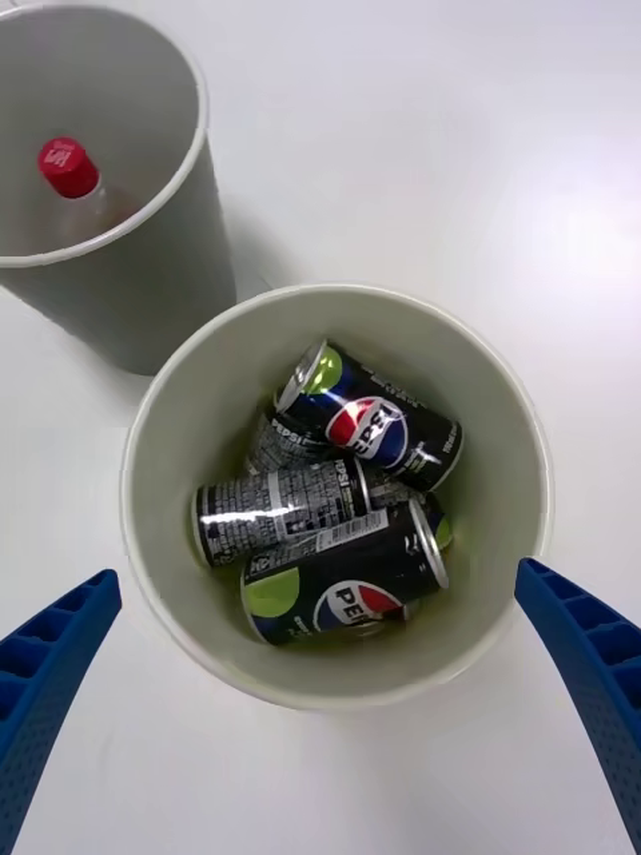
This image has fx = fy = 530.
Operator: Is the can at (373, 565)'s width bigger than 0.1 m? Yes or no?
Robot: no
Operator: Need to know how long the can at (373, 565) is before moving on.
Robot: That's around 0.109 m.
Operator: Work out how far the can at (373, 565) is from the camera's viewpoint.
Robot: About 0.273 m from the camera.
